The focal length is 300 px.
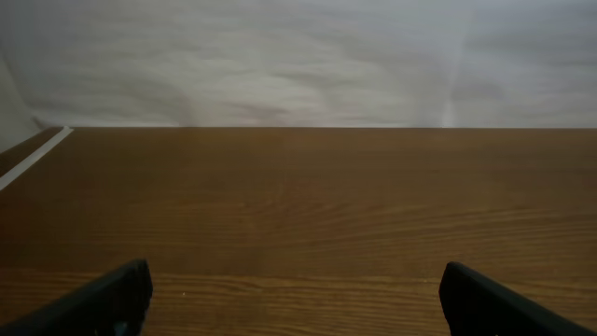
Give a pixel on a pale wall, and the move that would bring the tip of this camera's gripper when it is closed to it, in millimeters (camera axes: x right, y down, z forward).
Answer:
(298, 56), offset (13, -246, 468)

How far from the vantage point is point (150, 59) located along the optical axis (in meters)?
0.573

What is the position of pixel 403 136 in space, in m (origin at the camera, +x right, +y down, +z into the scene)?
(0.218, -0.063, 0.591)

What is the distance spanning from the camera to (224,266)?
12.67 inches

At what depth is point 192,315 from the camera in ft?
0.898

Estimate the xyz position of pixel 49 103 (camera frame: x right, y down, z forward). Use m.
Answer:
(-0.506, -0.137, 0.627)

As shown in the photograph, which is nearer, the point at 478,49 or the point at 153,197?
the point at 153,197

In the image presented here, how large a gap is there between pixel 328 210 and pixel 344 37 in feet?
1.078

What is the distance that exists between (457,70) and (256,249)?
1.632ft

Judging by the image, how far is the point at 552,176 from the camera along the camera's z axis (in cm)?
45.6

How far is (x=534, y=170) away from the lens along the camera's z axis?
0.473 meters

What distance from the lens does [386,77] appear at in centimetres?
57.7

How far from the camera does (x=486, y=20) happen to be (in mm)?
517

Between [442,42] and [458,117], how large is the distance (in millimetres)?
156

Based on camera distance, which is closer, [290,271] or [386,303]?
[386,303]

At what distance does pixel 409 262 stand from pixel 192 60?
1.658 ft

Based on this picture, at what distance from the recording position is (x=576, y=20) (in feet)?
1.675

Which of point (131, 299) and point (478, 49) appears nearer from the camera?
point (131, 299)
